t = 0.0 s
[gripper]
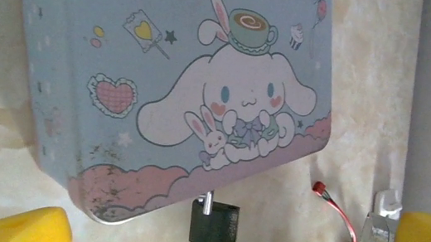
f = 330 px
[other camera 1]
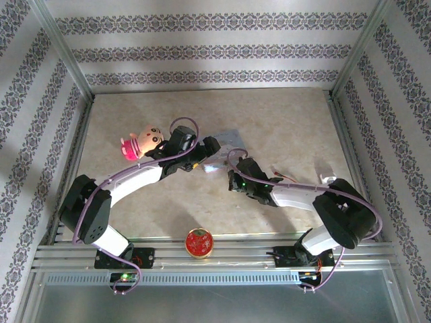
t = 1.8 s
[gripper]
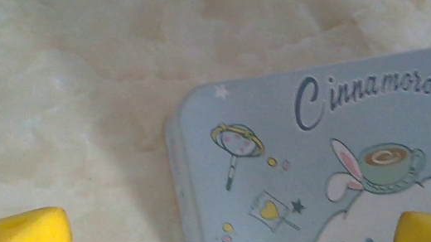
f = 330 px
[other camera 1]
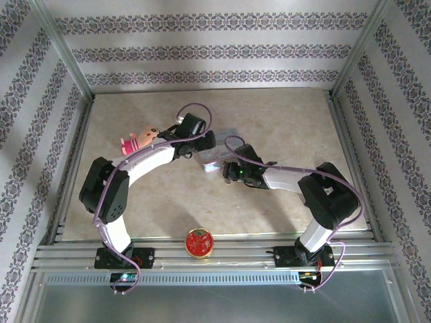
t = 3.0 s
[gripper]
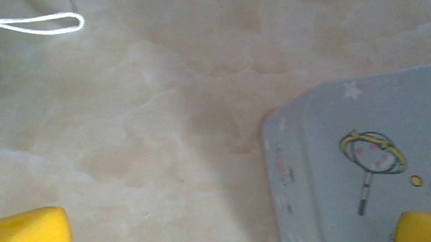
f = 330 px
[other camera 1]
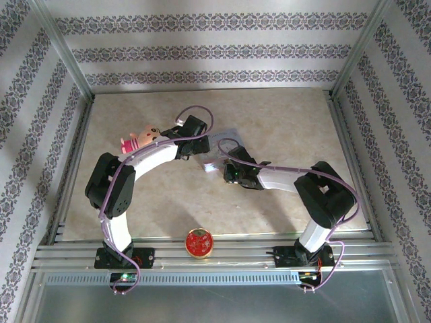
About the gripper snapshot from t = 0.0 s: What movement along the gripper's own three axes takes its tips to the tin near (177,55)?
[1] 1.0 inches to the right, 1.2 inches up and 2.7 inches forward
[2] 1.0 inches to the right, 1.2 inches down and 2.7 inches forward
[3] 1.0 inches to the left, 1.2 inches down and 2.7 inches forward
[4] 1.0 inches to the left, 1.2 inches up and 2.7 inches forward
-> [4]
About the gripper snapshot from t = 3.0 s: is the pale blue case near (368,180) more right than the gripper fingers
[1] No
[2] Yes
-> [2]
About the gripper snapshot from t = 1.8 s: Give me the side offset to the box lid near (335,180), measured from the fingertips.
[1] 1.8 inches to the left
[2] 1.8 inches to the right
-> [2]
